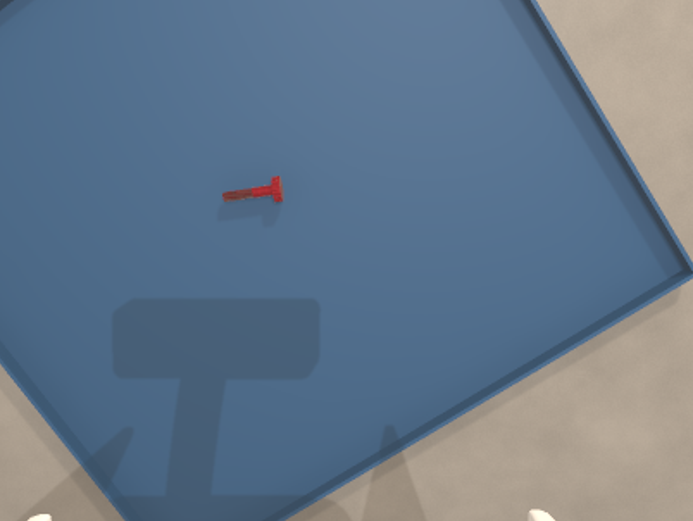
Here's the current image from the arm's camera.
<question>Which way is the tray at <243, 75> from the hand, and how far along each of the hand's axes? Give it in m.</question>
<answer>0.031 meters left, then 0.100 meters up, then 0.176 meters forward</answer>
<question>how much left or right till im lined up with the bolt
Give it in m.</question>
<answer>0.025 meters left</answer>
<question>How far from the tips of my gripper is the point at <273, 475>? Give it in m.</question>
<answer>Approx. 0.200 meters</answer>
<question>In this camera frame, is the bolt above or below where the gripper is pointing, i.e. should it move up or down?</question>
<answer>Up</answer>
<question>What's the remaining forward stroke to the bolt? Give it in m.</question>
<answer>Approx. 0.166 meters</answer>
